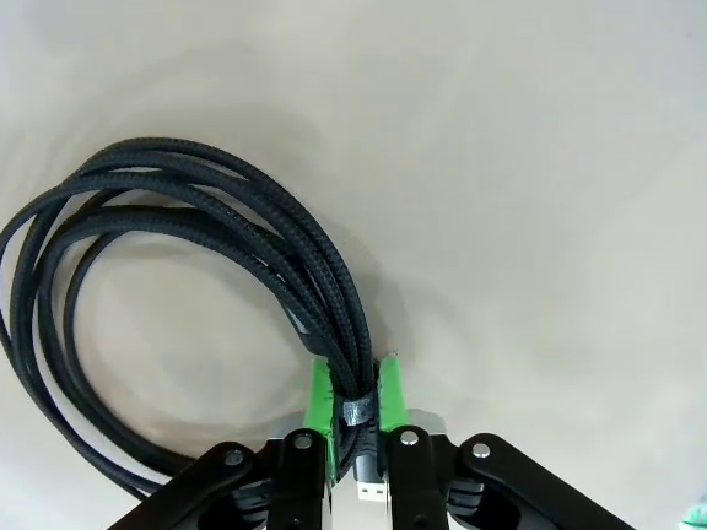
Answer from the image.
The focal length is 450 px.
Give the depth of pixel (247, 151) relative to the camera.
approximately 0.13 metres

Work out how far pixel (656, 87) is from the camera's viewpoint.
approximately 0.12 metres

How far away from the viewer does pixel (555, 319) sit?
approximately 0.15 metres

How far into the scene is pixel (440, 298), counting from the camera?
approximately 0.15 metres

